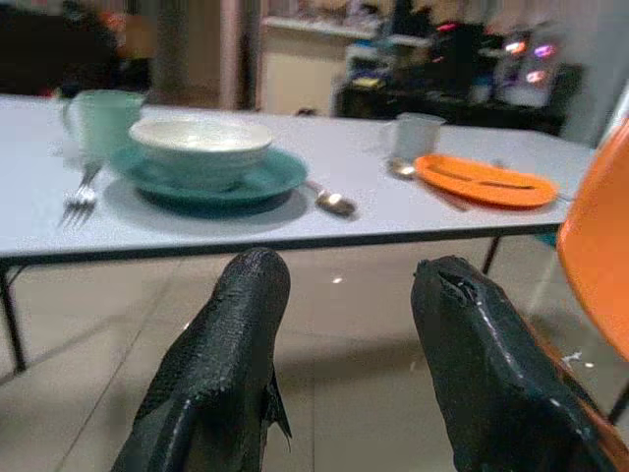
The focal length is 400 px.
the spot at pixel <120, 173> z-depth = 15.9 in
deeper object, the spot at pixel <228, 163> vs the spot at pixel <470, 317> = the spot at pixel <228, 163>
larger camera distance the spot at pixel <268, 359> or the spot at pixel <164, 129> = the spot at pixel <164, 129>
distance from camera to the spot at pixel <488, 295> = 2.9 in
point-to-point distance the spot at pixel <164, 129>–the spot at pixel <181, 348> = 17.3 in
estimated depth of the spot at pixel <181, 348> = 2.5 in
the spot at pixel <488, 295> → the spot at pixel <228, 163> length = 13.7 in
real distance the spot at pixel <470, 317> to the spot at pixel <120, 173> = 16.2 in
